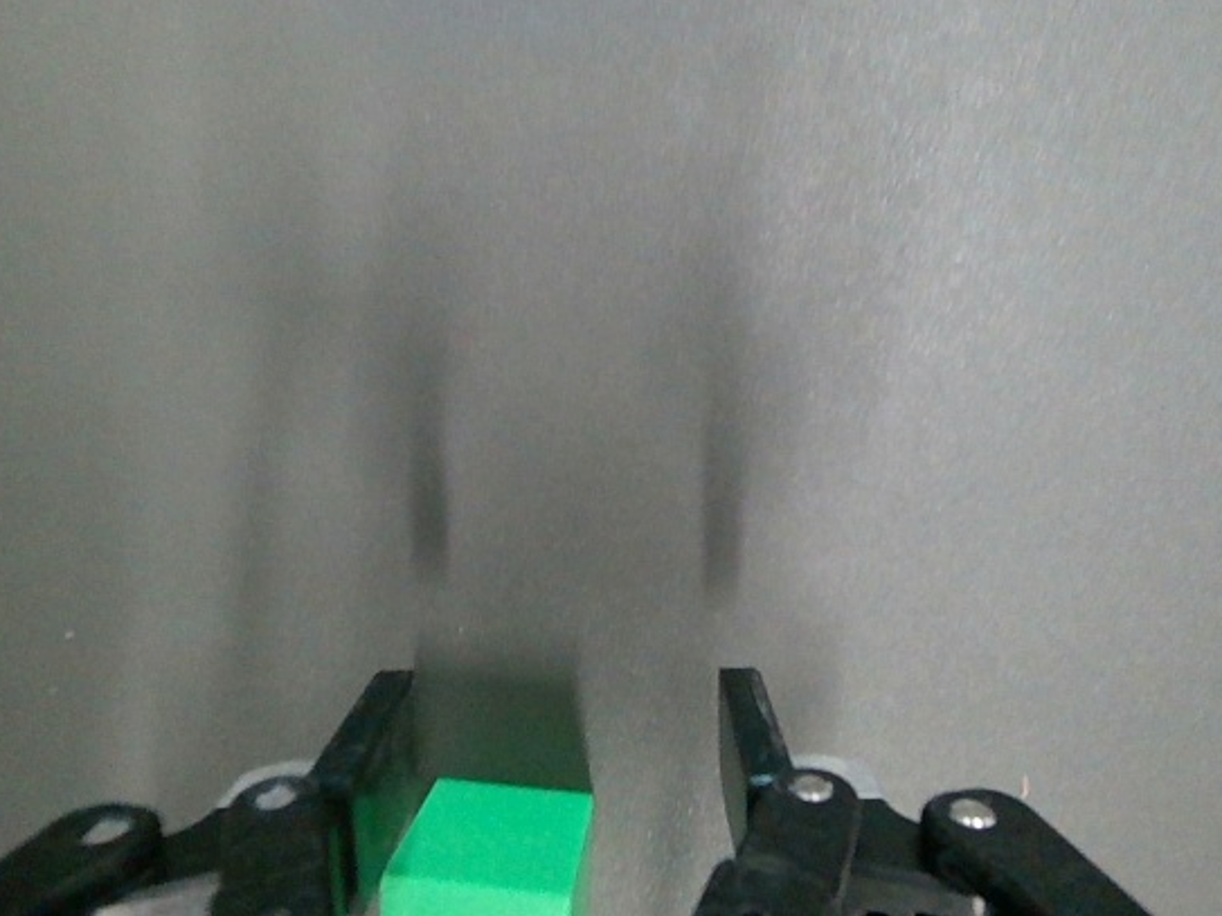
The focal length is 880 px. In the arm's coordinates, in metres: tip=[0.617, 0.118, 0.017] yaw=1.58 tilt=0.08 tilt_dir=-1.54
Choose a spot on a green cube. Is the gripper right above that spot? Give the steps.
Green cube: at (484, 867)
Spot straight below the gripper: (583, 702)
Gap right in the picture ≈ -0.015 m
Gap up in the picture ≈ -0.019 m
Picture right, in the arm's axes = (cos(yaw), sin(yaw)) = (cos(1.58), sin(1.58)) = (-0.009, 1.000)
Picture up, in the arm's axes = (-sin(yaw), cos(yaw)) = (-1.000, -0.009)
Move = gap right × picture right + gap up × picture up = -0.015 × (-0.009, 1.000) + (-0.019) × (-1.000, -0.009) = (0.019, -0.015) m
Goal = tip + move = (0.617, 0.118) + (0.019, -0.015) = (0.636, 0.103) m
Distance to move = √(0.019² + (-0.015)²) = 0.024 m
Lined up (within 0.02 m)? 0.024 ≥ 0.02, so no
